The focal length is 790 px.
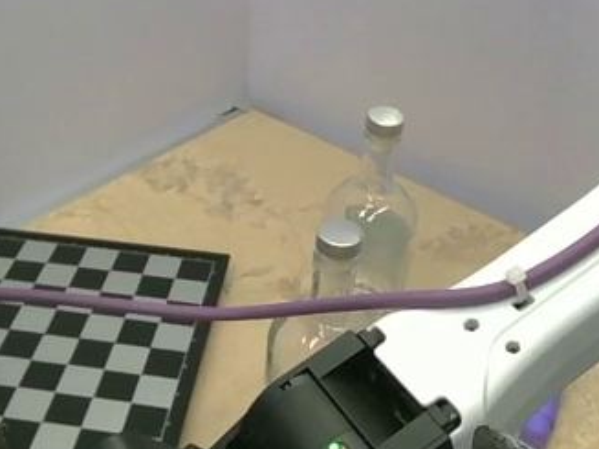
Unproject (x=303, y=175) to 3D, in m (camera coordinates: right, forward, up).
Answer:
(0.004, 1.066, 0.064)

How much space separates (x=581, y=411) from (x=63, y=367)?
1.637 ft

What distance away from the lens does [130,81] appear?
3.369 ft

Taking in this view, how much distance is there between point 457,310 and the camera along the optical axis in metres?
0.312

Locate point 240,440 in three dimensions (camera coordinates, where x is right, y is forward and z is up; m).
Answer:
(-0.024, 0.307, -0.086)

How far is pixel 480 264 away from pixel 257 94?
0.473 m

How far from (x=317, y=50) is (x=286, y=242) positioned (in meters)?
0.315

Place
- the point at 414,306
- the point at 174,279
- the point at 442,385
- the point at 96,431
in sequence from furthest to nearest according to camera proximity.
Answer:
1. the point at 174,279
2. the point at 96,431
3. the point at 414,306
4. the point at 442,385

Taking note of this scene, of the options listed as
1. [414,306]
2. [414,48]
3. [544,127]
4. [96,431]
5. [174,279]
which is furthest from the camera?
[414,48]

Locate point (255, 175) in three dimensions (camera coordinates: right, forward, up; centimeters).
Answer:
(-5.9, 105.8, 6.3)

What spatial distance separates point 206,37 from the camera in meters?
1.111

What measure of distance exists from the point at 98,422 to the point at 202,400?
103 mm

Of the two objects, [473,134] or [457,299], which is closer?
[457,299]

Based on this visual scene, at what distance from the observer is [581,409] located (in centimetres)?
75.4

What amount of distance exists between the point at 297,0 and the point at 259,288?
441mm

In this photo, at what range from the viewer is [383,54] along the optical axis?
1048 mm

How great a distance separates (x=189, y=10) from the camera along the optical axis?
1.065 metres

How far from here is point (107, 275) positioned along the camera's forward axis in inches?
32.89

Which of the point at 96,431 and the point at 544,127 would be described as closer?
the point at 96,431

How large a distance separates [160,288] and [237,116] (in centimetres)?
42.3

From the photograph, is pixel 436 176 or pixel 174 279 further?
pixel 436 176

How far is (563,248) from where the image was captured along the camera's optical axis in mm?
317

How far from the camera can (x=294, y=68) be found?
1.156m
